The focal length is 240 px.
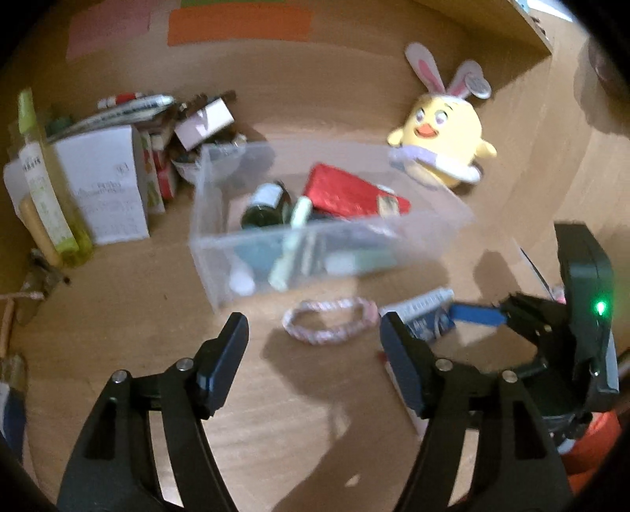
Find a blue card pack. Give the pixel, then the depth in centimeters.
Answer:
[427, 321], 19.4 centimeters

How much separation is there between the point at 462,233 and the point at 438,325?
190mm

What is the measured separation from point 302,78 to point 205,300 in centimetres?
34.1

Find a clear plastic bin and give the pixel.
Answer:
(205,252)

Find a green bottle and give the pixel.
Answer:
(43, 181)

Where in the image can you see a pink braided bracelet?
[327, 319]

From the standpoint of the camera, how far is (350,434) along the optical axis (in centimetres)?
13.1

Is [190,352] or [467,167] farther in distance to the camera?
[467,167]

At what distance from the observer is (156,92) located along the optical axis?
0.759 ft

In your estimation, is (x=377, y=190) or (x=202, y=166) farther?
(x=377, y=190)

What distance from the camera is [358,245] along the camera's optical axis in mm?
190

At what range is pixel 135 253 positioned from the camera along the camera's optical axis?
212 millimetres

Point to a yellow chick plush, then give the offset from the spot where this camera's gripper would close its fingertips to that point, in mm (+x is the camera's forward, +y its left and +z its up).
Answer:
[445,138], offset (180, -205, 221)

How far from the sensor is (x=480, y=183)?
0.378m

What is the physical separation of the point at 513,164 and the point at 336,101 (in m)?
0.330

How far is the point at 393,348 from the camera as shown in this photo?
0.306 ft

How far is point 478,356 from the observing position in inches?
6.99

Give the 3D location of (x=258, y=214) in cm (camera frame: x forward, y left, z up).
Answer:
(21.1, 5.1, 3.8)

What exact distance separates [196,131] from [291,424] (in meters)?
0.315

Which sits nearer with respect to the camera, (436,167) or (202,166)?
(202,166)

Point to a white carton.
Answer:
[106,185]

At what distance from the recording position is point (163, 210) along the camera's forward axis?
0.865 ft

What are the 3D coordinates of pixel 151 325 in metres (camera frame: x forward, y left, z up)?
(0.164, 0.138, -0.058)
